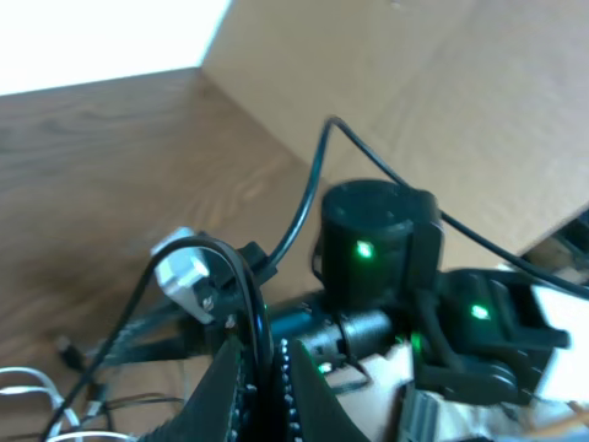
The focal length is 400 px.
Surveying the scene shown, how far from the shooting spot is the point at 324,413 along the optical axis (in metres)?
0.062

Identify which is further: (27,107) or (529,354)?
(27,107)

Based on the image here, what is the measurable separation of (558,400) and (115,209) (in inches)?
20.24

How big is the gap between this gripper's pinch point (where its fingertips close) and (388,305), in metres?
0.169

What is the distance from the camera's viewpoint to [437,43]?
30.02 inches

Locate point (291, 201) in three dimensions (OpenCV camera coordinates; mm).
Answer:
(-8, -38, 805)

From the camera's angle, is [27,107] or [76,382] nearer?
[76,382]

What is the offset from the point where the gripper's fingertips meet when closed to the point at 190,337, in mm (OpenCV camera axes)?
(-68, 50, 189)

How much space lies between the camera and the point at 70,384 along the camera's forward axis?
36.8 cm

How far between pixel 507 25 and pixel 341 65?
299mm

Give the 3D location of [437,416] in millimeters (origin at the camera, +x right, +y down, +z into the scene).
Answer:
(212, 292, 608)

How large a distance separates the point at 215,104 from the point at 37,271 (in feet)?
1.902

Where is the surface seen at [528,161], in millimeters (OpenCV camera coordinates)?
(439, -112, 781)

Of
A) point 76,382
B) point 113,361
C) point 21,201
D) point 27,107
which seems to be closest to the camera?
point 113,361

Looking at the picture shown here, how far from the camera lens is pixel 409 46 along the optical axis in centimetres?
78.1

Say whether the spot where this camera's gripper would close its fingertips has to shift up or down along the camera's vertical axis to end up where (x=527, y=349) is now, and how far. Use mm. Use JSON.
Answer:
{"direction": "down", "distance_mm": 40}

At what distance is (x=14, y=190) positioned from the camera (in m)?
0.463

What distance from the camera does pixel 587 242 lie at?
10.839 feet

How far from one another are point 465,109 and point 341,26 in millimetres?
295

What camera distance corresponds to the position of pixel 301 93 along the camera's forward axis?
89.5cm

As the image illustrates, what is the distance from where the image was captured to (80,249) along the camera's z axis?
0.466 m

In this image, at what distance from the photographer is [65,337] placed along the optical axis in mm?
393

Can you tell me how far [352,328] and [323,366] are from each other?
30 mm

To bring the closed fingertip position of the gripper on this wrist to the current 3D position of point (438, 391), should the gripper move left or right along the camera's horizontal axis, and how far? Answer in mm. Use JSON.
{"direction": "right", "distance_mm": 96}

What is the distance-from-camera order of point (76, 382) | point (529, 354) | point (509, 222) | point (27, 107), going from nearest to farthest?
1. point (529, 354)
2. point (76, 382)
3. point (27, 107)
4. point (509, 222)

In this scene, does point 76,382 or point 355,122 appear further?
point 355,122
